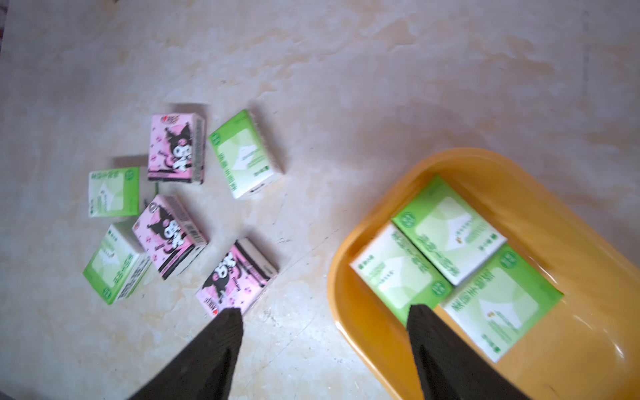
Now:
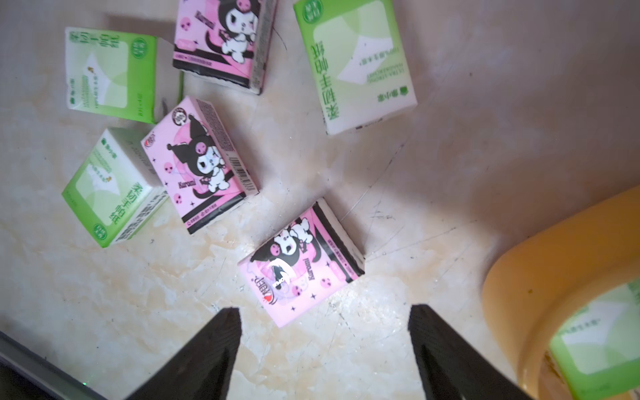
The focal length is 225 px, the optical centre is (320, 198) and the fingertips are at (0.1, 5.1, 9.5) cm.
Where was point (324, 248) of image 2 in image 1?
[243, 267]
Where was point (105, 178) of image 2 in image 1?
[110, 255]
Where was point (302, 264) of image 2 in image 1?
[231, 281]
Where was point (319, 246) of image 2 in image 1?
[240, 267]
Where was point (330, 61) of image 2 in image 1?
[228, 161]
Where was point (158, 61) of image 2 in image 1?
[140, 179]
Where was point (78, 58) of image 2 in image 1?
[95, 187]
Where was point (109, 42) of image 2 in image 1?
[113, 175]
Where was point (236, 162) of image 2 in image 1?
[190, 227]
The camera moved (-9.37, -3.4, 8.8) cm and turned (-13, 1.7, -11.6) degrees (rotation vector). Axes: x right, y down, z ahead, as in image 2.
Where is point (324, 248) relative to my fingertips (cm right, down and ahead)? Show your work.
In image 1: (243, 267)
Lens distortion: small
With the camera's turn undone = (243, 267) rotated by (13, -1.7, 11.6) degrees = (231, 198)
Shift in x = 231 − 324 = -93 px
Pixels from centre = 231 − 320 = -89 px
Depth = (focal length × move right − pixels from centre × move ahead) ÷ shift = (225 × (-9.37) − (-89) × 8.8) ÷ (-93) = (-2108.25 − (-783.2)) ÷ (-93) = -1325.05 ÷ (-93) = 14.2 cm
Right of the camera ≈ 0.3 cm
Down from the camera ≈ 3.0 cm
Offset = (right, down, depth) − fingertips = (0.3, 3.0, 14.2) − (0.1, 5.1, 9.5) = (0.2, -2.1, 4.7) cm
Between the fingers? no
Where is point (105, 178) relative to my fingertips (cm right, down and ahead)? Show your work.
In image 1: (110, 255)
Lens distortion: small, but non-square pixels can throw off triangulation
Depth ≈ 16.6 cm
Right of the camera ≈ -15.9 cm
Down from the camera ≈ -1.3 cm
Offset = (right, down, depth) − fingertips = (-15.9, -1.3, 16.6) − (0.1, 5.1, 9.5) = (-16.0, -6.4, 7.1) cm
Between the fingers? no
